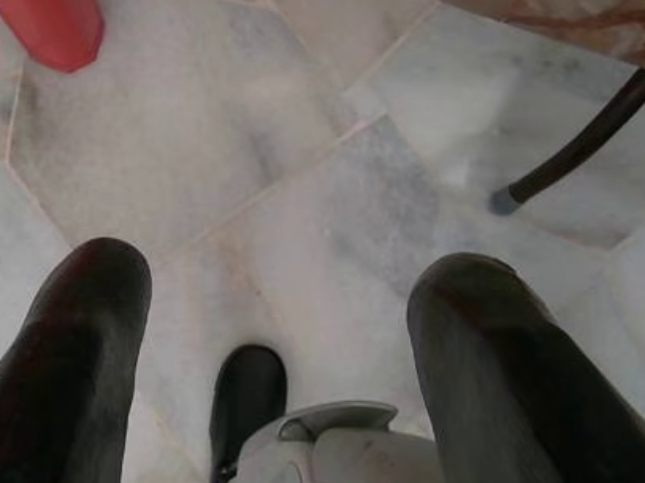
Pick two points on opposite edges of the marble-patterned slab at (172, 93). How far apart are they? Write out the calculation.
True span ≈ 30.4 cm
Edge pixels: (38, 194), (275, 16)
Span in the image = √((275 - 38)² + (194 - 16)²) = 296 px
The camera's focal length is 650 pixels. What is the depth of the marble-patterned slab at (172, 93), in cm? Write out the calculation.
Distance from the camera = focal length · true span / span in the image = 650 · 30.4 / 296 = 66.8 cm
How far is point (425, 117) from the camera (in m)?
0.666
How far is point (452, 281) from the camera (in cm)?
9.5
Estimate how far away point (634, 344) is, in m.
0.669
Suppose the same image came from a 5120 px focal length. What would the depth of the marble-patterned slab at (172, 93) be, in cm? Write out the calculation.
Distance from the camera = focal length · true span / span in the image = 5120 · 30.4 / 296 = 525.8 cm
